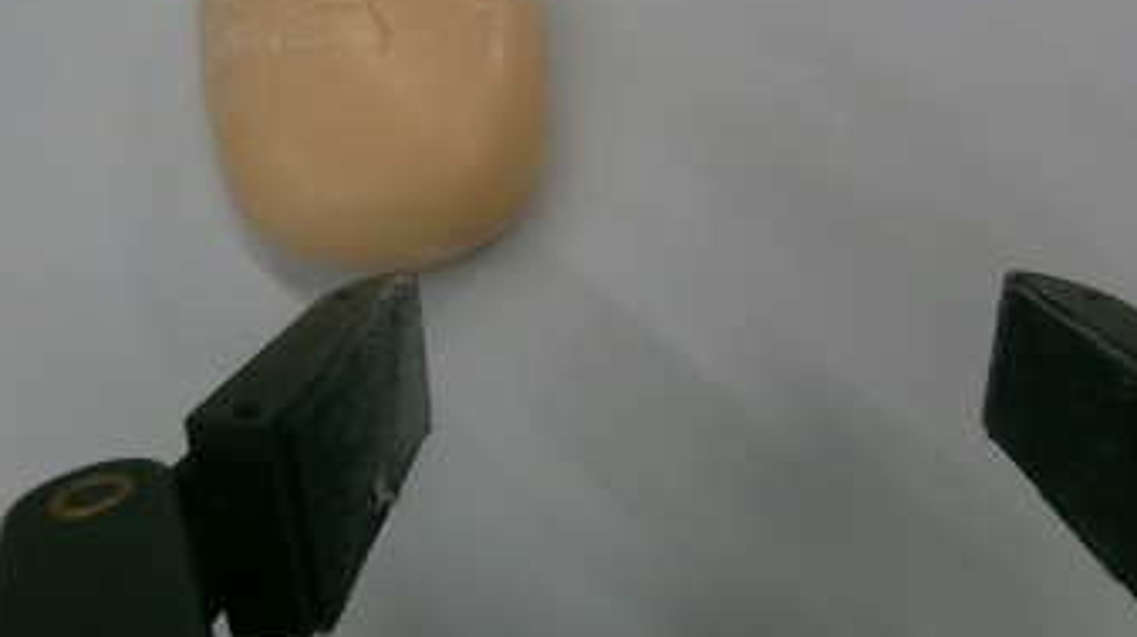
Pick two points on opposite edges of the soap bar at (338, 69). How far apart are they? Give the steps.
Real size ≈ 5.4 cm
Edges: (204, 69), (544, 69)
Size in pixels = 544 − 204 = 340 px
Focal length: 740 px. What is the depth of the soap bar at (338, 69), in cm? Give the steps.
Depth = focal length × real size ÷ size in pixels = 740 × 5.4 ÷ 340 = 11.8 cm
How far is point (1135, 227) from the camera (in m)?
0.14
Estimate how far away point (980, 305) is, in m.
0.13
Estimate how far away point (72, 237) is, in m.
0.13
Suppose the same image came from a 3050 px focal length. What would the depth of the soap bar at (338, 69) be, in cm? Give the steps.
Depth = focal length × real size ÷ size in pixels = 3050 × 5.4 ÷ 340 = 48.4 cm
